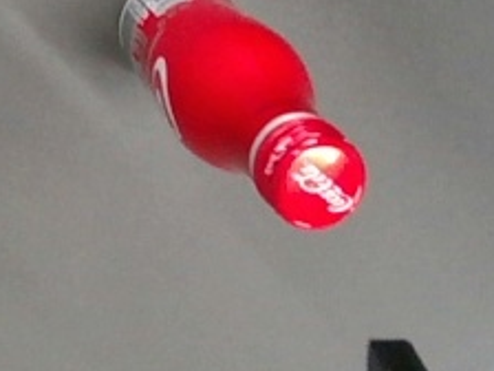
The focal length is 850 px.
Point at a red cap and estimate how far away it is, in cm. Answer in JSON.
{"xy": [305, 162], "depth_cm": 22.1}
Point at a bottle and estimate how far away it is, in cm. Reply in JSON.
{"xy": [230, 82], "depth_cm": 26.2}
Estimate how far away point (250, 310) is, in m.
0.442
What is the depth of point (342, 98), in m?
0.420
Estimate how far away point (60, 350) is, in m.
0.423
